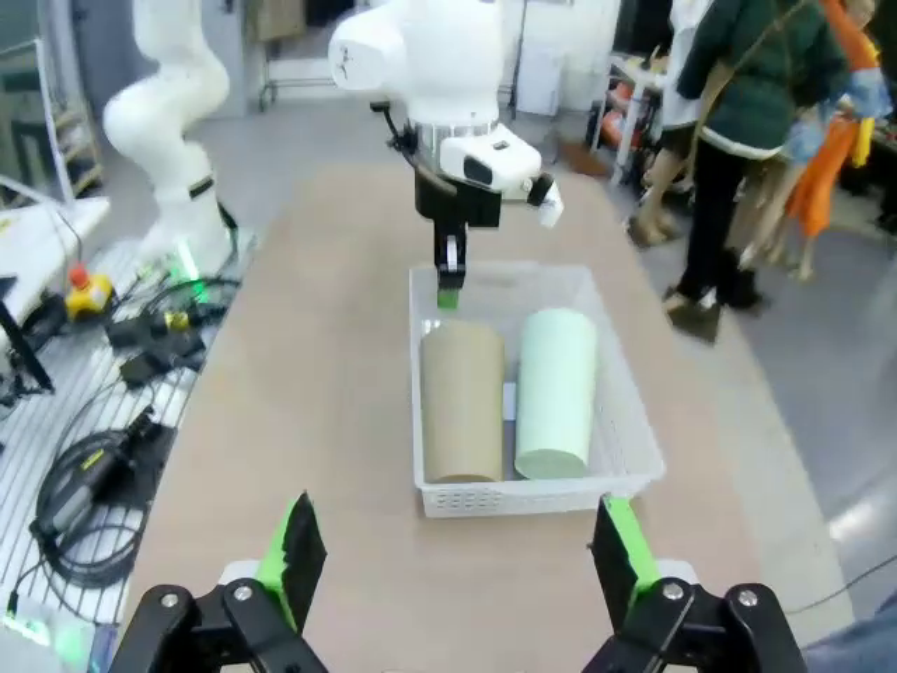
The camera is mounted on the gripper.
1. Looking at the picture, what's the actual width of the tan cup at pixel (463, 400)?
73 mm, roughly.
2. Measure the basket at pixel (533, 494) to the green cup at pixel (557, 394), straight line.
Estimated: 96 mm.
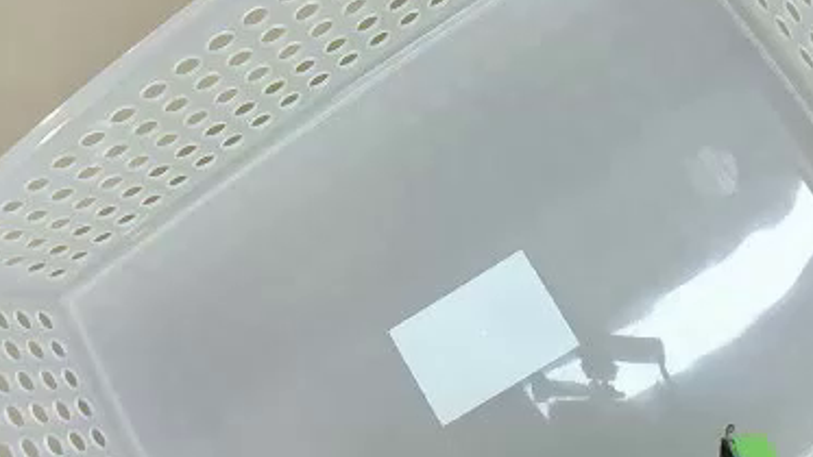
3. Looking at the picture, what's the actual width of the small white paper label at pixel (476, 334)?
35 mm, roughly.
